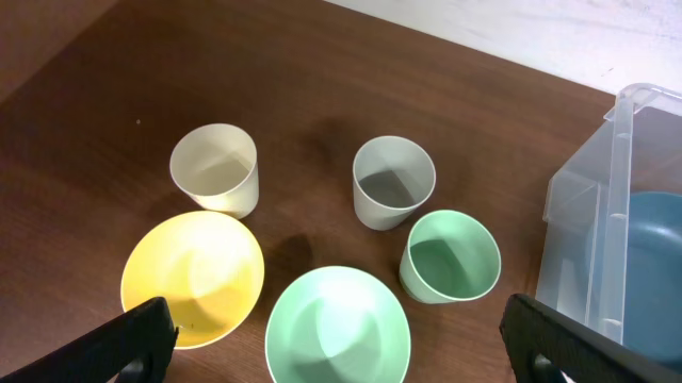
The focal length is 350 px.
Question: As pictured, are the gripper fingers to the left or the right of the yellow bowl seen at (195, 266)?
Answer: Right.

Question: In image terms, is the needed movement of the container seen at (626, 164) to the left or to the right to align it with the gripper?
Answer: Left.

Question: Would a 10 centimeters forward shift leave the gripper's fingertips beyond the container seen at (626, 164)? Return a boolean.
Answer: False

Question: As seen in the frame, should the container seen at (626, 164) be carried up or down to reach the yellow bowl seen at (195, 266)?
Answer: Down.

